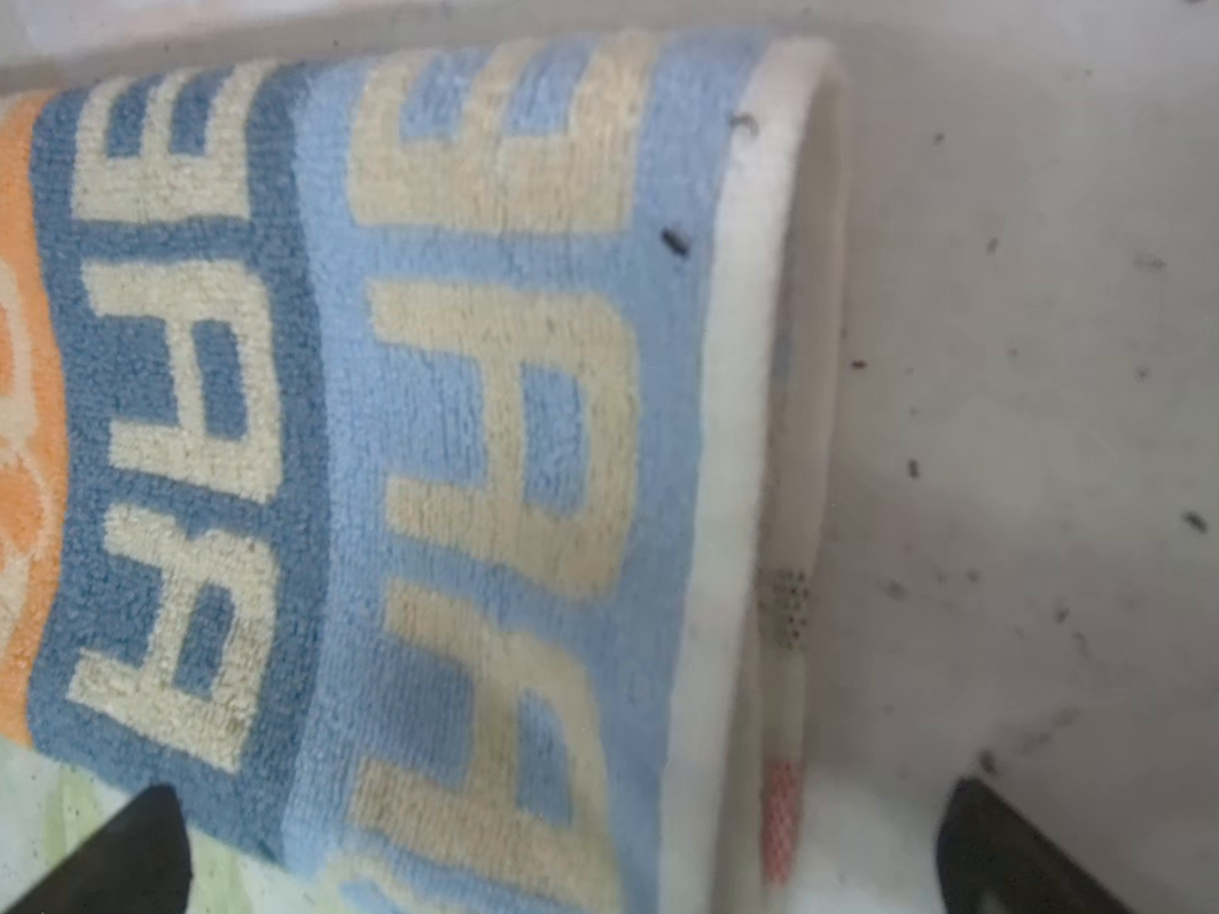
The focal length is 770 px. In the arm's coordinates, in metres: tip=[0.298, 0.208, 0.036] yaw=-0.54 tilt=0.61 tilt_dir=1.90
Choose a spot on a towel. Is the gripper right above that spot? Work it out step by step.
Towel: at (334, 507)
Where the gripper would land: (583, 790)
Offset right in the picture ≈ -0.043 m
Offset up in the picture ≈ 0.030 m
Picture right, in the arm's axes = (cos(yaw), sin(yaw)) = (cos(-0.54), sin(-0.54)) = (0.858, -0.514)
Picture up, in the arm's axes = (-sin(yaw), cos(yaw)) = (0.514, 0.858)
Move = offset right × picture right + offset up × picture up = -0.043 × (0.858, -0.514) + 0.030 × (0.514, 0.858) = (-0.021, 0.048) m
Target = tip + move = (0.298, 0.208) + (-0.021, 0.048) = (0.277, 0.256) m
Length of the move = √((-0.021)² + 0.048²) = 0.052 m
Lined up (within 0.02 m)? 0.052 ≥ 0.02, so no
